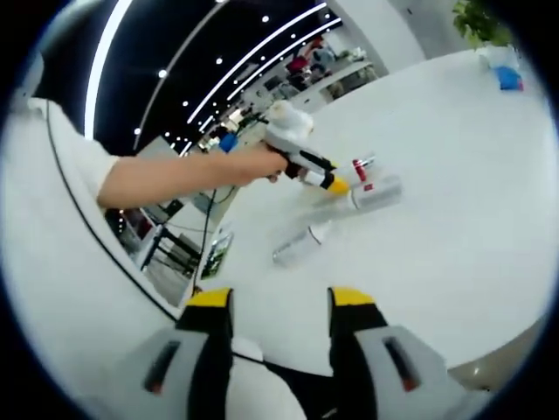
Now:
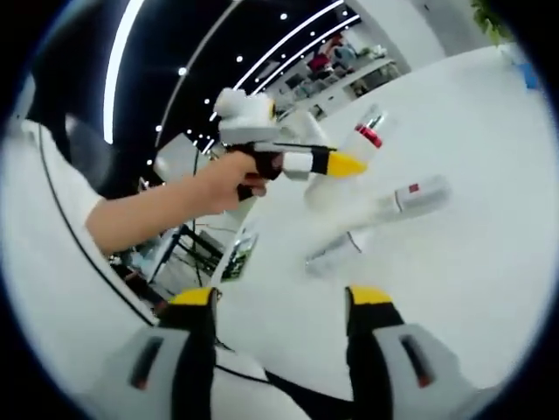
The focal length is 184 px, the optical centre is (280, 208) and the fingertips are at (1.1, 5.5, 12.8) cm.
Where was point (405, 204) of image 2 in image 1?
[361, 201]
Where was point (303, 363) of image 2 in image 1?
[275, 345]
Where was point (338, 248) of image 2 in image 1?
[301, 241]
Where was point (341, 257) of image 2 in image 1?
[304, 250]
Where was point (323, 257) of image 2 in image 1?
[288, 250]
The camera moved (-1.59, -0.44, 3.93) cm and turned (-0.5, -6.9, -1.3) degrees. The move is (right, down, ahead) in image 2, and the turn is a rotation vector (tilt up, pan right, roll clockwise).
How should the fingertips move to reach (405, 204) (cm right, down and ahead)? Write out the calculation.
Same point in image 1: (361, 201)
Lens distortion: too large to triangulate
Depth by eye ≈ 20.7 cm
Right of the camera ≈ 17.0 cm
Down from the camera ≈ -0.6 cm
From the fingertips = (right, down, depth) - fingertips = (17.0, -0.6, 20.7) - (1.1, 5.5, 12.8) = (15.9, -6.1, 7.9) cm
Between the fingers? no
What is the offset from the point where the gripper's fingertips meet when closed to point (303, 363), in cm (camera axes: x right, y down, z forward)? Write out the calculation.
Same point in image 1: (275, 345)
Lens distortion: too large to triangulate
Depth by eye ≈ 16.8 cm
Right of the camera ≈ 2.9 cm
Down from the camera ≈ 19.5 cm
From the fingertips = (right, down, depth) - fingertips = (2.9, 19.5, 16.8) - (1.1, 5.5, 12.8) = (1.8, 14.0, 4.0) cm
Between the fingers? no
